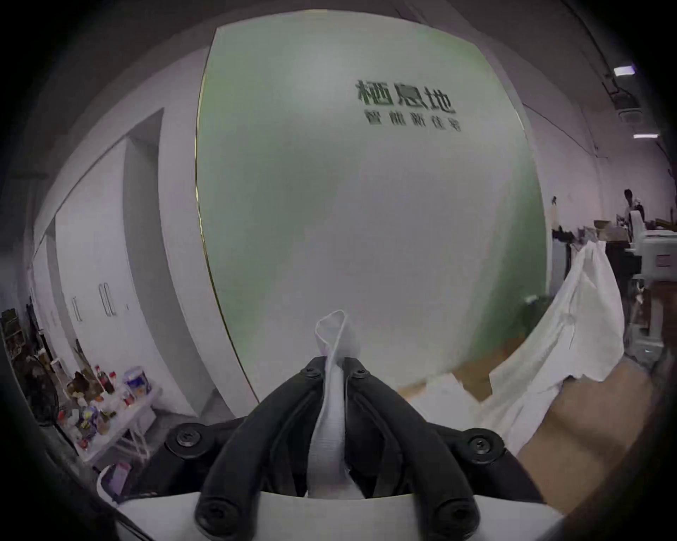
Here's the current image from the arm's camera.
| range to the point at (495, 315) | 0.52 m |
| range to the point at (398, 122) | 0.40 m |
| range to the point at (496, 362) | 0.49 m |
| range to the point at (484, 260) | 0.48 m |
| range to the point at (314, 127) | 0.38 m |
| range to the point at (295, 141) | 0.38 m |
